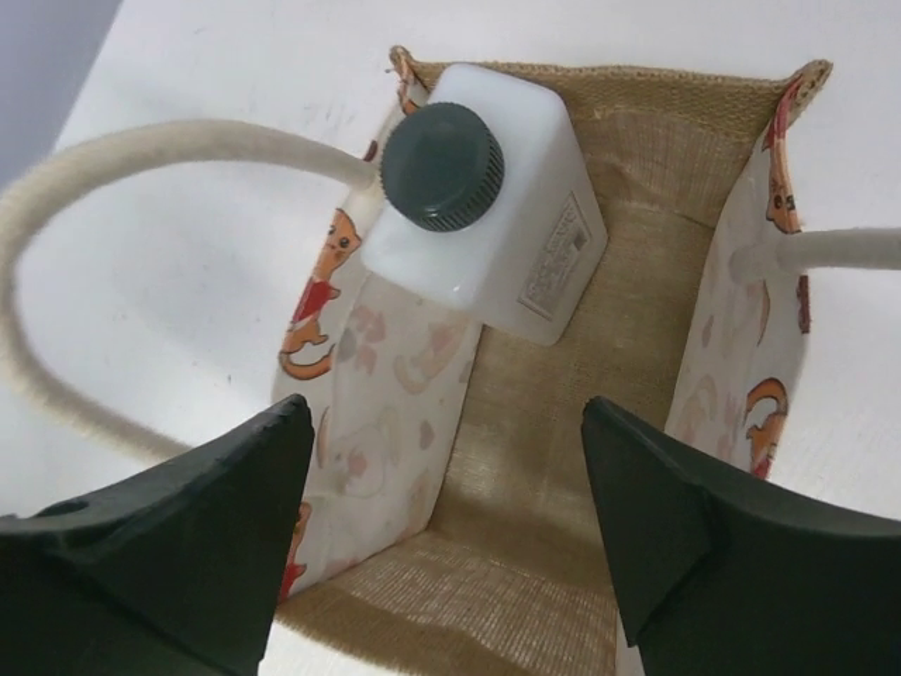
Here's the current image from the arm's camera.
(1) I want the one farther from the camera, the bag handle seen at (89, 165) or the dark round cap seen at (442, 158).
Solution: The dark round cap
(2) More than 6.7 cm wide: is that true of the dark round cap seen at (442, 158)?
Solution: No
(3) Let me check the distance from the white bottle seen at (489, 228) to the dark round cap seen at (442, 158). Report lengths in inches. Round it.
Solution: 1 in
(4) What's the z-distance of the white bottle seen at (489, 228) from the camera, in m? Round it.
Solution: 0.16 m
